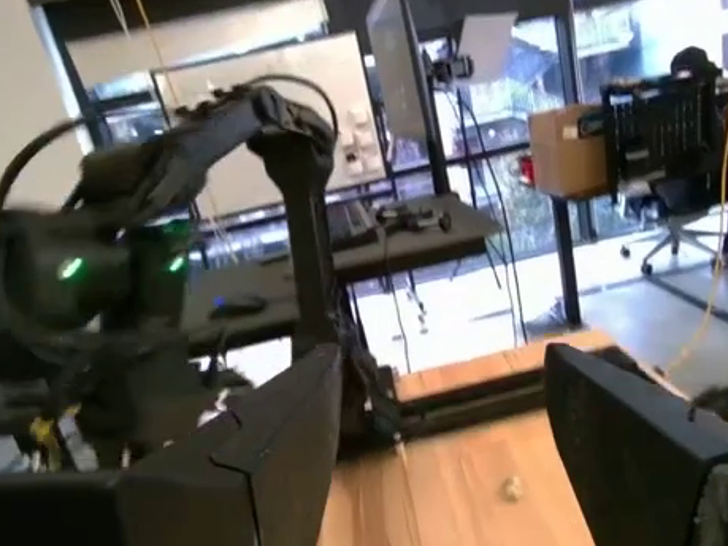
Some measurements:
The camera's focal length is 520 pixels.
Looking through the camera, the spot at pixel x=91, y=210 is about 36 cm away.
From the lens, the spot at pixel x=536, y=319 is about 283 cm away.
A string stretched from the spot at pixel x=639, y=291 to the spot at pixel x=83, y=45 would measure 370 cm.
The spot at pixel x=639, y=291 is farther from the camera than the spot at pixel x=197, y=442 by 283 cm.
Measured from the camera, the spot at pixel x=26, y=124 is 316 cm away.
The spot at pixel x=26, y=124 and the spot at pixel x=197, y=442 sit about 377 cm from each other.
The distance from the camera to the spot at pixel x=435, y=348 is 285 cm.
